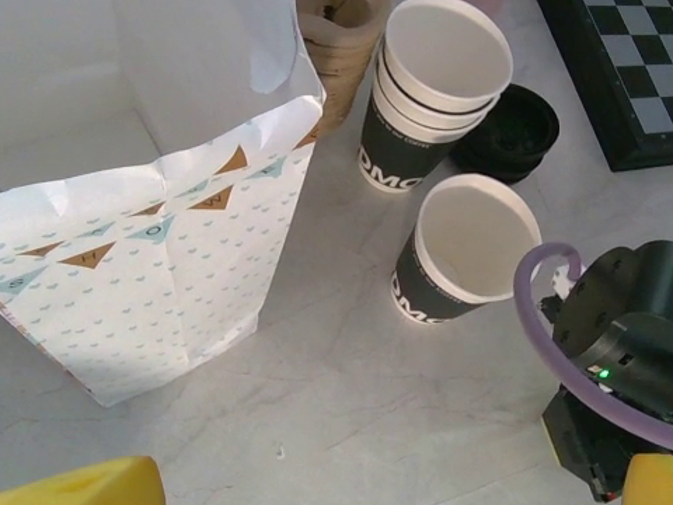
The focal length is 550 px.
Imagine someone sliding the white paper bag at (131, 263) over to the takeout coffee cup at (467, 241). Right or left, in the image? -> right
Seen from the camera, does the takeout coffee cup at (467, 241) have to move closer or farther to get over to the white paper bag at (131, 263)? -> closer
